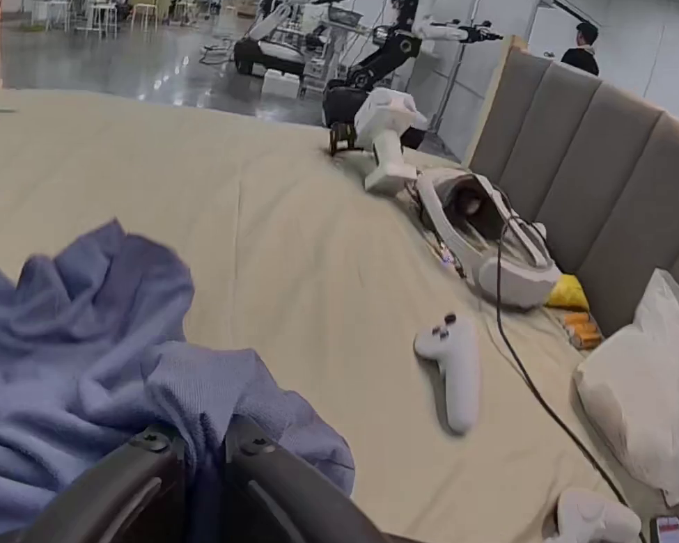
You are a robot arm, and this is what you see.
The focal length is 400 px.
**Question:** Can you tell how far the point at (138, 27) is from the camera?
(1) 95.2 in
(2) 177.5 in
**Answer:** 2

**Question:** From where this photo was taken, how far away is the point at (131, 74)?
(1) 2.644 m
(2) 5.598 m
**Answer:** 1

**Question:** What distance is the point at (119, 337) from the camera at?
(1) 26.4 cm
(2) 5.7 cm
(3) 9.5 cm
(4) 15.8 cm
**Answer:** 1

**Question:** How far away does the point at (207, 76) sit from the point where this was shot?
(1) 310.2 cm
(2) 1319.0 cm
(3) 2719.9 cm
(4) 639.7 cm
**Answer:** 1

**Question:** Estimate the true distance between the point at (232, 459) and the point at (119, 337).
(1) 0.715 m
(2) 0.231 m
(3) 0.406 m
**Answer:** 2

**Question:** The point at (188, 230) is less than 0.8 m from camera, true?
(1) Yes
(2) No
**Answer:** 1

